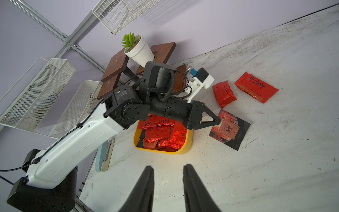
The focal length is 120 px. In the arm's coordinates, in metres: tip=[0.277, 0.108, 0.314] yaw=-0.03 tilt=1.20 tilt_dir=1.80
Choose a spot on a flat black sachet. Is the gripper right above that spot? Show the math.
Flat black sachet: pixel (230, 129)
Going straight down, the gripper lands at: (233, 193)
Offset right in the picture ≈ 0.038 m (as if seen from straight overhead; perspective puts the point's pixel left of the landing spot)
Offset up in the picture ≈ 0.132 m
Picture right, in the arm's axes = (cos(yaw), sin(yaw)) = (cos(-0.03), sin(-0.03)) = (1.000, -0.030)
Picture up, in the arm's axes = (-sin(yaw), cos(yaw)) = (0.030, 1.000)
Move = offset right · picture right + offset up · picture up = 0.038 · (1.000, -0.030) + 0.132 · (0.030, 1.000) = (0.042, 0.131) m
Target = tip + move = (0.277, 0.108) + (0.042, 0.131) = (0.319, 0.239) m
Distance to move = √(0.042² + 0.131²) = 0.138 m
Lined up (within 0.02 m)? 0.138 ≥ 0.02, so no
